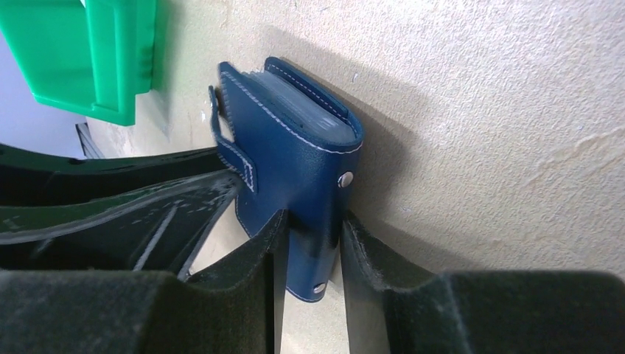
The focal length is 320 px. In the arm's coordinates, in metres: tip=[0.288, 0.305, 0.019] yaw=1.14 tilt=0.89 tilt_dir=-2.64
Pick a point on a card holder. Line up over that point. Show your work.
Card holder: pixel (293, 160)
Where the gripper would land: (332, 206)
Error right in the image ~ 0.007 m, after correcting for the viewing angle (in raw pixels, the point is left of the landing spot)
Error up in the image ~ 0.034 m
Image right, in the arm's axes = (cos(yaw), sin(yaw)) = (cos(1.14), sin(1.14)) = (0.418, 0.909)
Image up, in the arm's axes = (-sin(yaw), cos(yaw)) = (-0.909, 0.418)
Move = error right * image right + error up * image up = 0.007 * (0.418, 0.909) + 0.034 * (-0.909, 0.418) = (-0.028, 0.021) m
New position = tip + move = (0.288, 0.305) + (-0.028, 0.021) = (0.260, 0.326) m
Distance to move = sqrt((-0.028)**2 + 0.021**2) = 0.035 m
Already lined up (within 0.02 m)? 0.035 >= 0.02, so no
